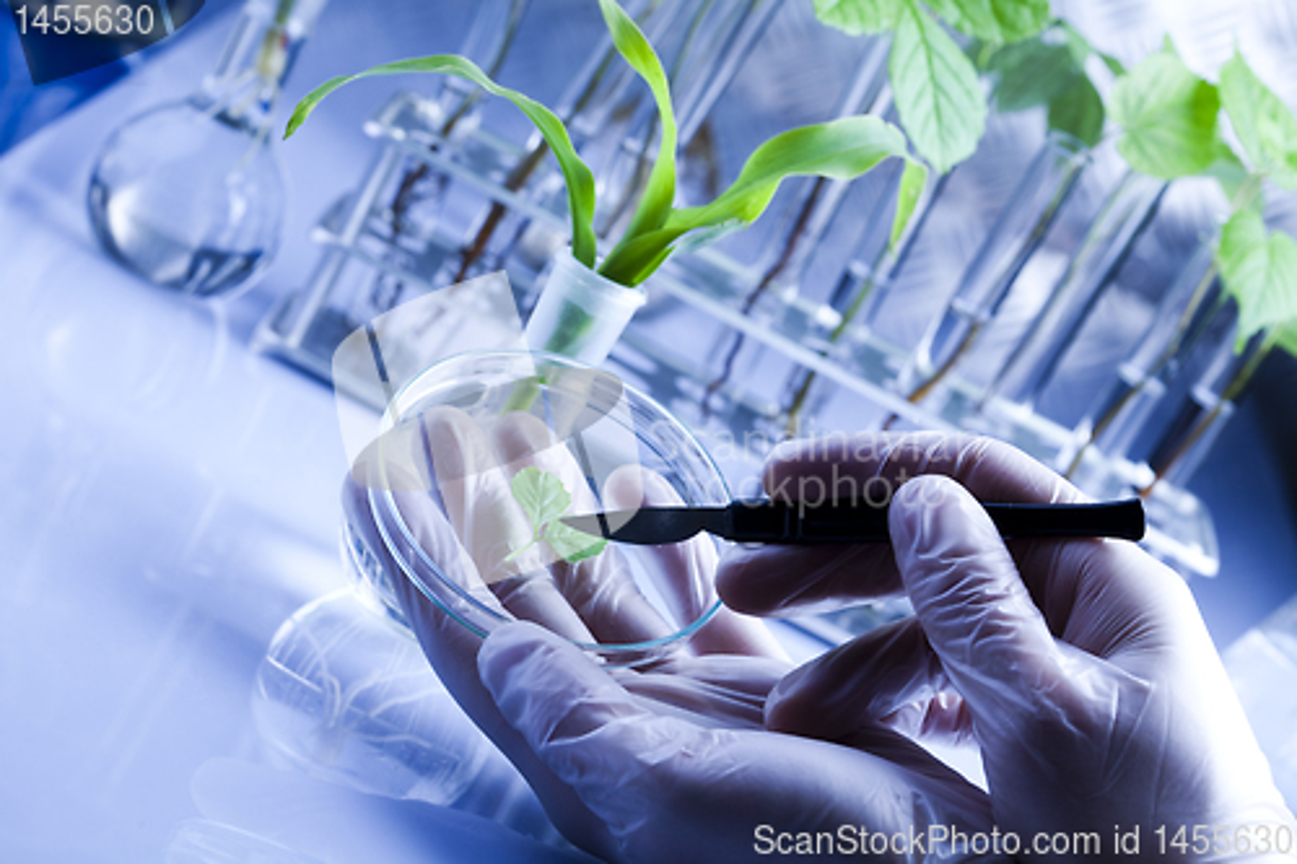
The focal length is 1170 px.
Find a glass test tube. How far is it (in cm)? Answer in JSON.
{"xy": [1077, 289], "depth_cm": 48.2}
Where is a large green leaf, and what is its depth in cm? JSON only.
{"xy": [763, 182], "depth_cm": 33.8}
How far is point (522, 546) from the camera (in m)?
0.327
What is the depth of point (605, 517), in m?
0.335
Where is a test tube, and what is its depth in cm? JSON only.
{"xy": [997, 263], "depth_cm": 47.0}
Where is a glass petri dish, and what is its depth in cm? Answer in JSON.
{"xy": [491, 522], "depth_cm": 32.7}
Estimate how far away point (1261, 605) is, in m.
0.550
